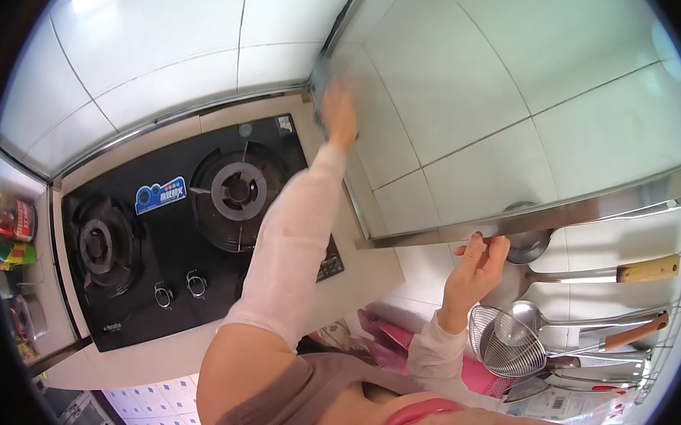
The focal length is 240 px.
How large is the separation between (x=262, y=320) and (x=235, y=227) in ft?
1.002

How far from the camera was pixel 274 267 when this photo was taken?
0.927 feet

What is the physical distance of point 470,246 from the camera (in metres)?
0.259

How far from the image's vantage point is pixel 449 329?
28.1 centimetres

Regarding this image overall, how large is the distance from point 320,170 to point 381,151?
0.157 metres

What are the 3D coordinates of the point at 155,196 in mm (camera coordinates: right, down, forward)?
(-423, -36, 415)

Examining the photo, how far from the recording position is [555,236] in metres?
0.231

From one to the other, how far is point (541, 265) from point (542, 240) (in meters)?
0.042

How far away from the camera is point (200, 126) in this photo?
1.589 feet

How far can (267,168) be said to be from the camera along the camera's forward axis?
0.508m

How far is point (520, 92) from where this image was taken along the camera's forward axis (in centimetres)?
21.9

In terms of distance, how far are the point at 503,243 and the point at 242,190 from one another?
0.477 m

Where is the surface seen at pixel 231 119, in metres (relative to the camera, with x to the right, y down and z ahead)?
(-0.273, -0.231, 0.511)

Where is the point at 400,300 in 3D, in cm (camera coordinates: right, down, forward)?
(17.4, 26.1, 64.6)

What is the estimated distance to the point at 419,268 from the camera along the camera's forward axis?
2.075 feet

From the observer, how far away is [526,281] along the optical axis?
10.68 inches

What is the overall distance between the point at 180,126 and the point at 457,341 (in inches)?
29.79
